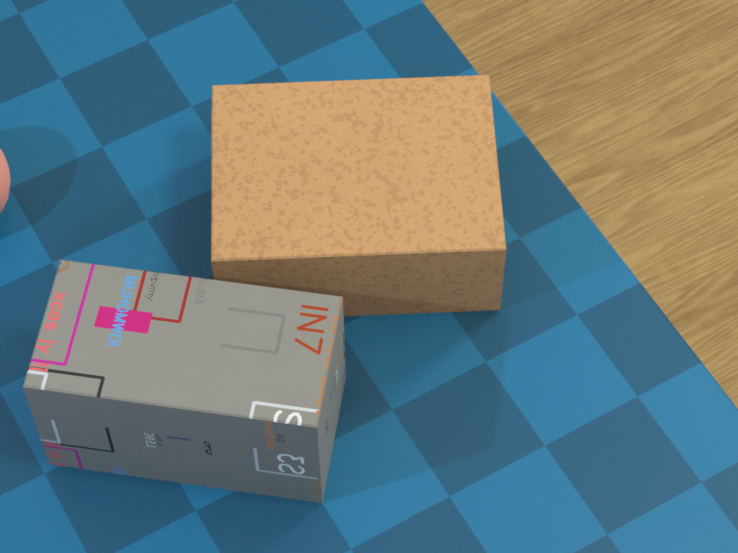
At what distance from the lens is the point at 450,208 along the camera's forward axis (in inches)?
33.41

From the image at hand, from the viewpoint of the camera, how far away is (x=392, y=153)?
865mm

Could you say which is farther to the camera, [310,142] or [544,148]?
[544,148]

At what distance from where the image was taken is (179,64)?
963 millimetres

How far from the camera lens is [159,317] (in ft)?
2.609

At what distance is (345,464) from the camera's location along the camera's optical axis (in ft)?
2.754

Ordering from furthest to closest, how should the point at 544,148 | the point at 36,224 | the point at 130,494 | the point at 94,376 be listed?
the point at 544,148
the point at 36,224
the point at 130,494
the point at 94,376

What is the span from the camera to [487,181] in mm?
857

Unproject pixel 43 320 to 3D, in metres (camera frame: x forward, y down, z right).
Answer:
(0.795, 0.019, -0.139)

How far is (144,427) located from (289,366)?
0.224 feet

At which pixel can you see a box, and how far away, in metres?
(189, 379), 0.779 metres

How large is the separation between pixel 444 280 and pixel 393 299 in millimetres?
28

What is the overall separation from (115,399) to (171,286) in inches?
2.32

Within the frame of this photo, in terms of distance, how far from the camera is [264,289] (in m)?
0.803

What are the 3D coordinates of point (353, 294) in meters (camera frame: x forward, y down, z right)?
(0.864, 0.008, -0.007)

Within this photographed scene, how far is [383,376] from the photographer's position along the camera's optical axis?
864mm

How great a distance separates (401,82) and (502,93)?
114.9cm

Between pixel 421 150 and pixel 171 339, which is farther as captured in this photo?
pixel 421 150
